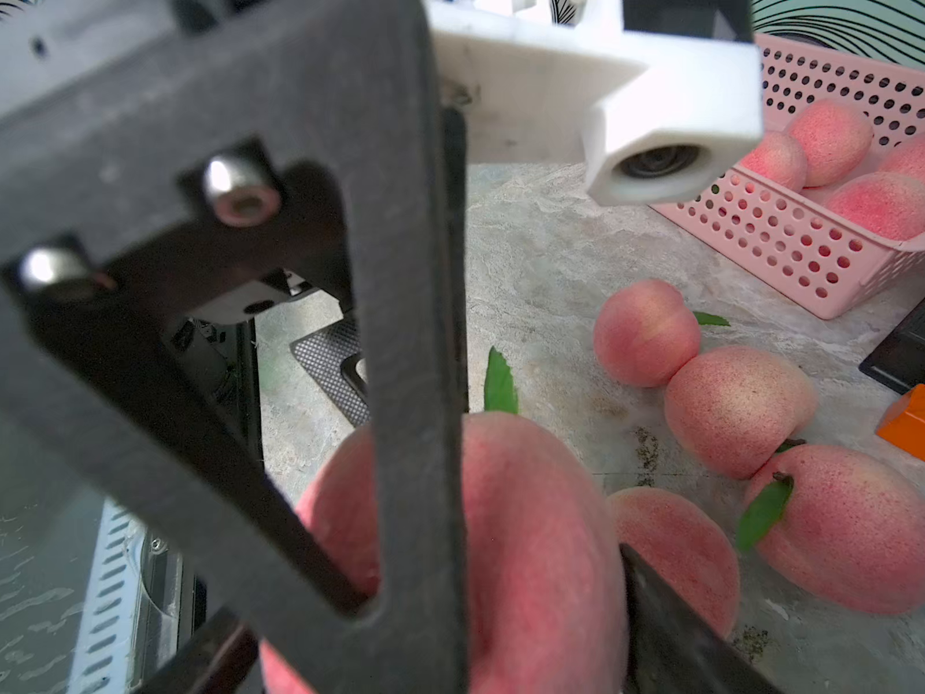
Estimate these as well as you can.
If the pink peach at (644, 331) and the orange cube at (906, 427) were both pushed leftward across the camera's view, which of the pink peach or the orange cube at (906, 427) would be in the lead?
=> the pink peach
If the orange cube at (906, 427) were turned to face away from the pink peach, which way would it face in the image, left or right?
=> right
